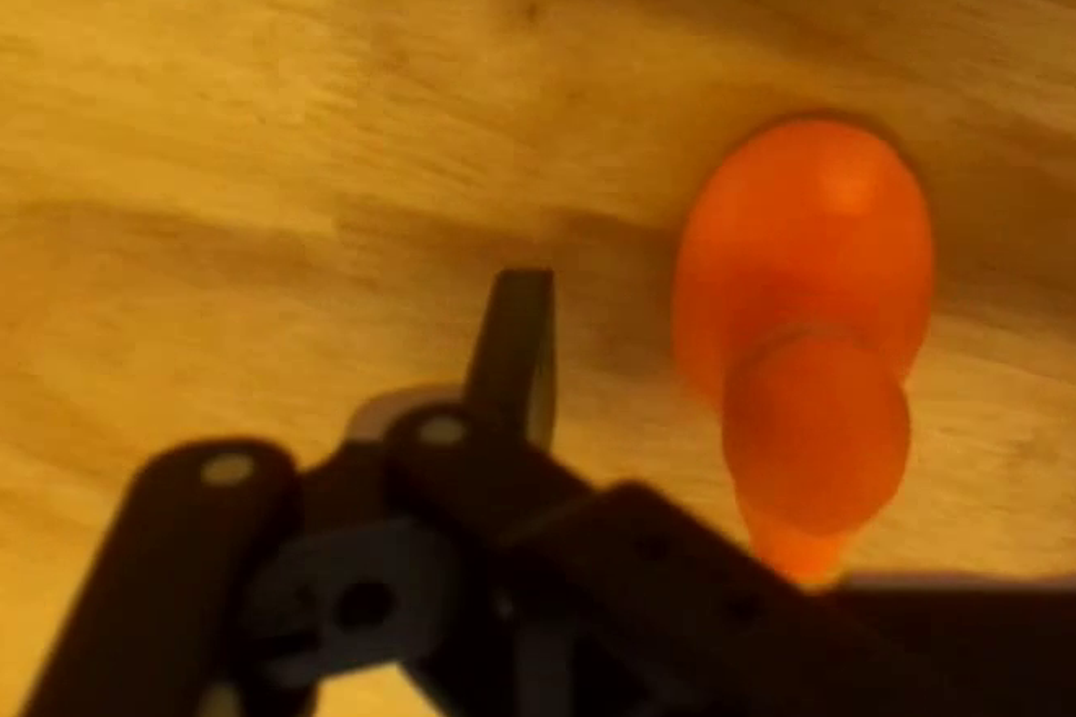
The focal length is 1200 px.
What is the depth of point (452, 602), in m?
0.116
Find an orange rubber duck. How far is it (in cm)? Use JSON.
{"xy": [807, 241], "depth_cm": 16.0}
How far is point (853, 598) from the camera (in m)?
0.095
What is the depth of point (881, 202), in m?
0.162
